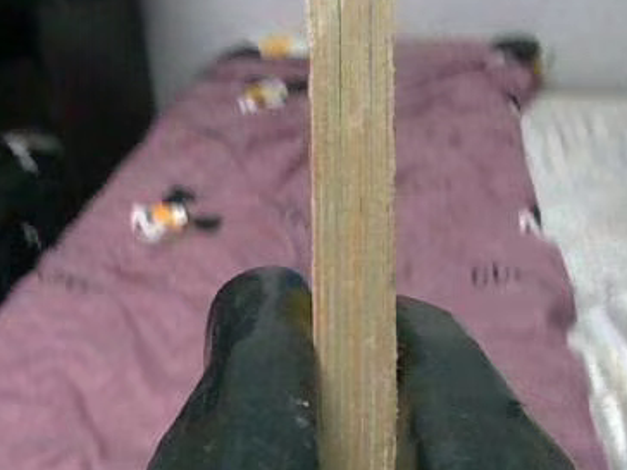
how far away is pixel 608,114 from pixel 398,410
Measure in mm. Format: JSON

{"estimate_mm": 1258}

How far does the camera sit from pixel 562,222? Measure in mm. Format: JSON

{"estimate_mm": 900}

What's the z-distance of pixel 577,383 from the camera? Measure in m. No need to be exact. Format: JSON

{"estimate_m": 0.63}

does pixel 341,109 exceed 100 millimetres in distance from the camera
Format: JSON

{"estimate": false}

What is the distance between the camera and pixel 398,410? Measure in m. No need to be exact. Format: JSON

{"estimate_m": 0.07}

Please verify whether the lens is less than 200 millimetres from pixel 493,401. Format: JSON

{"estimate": true}

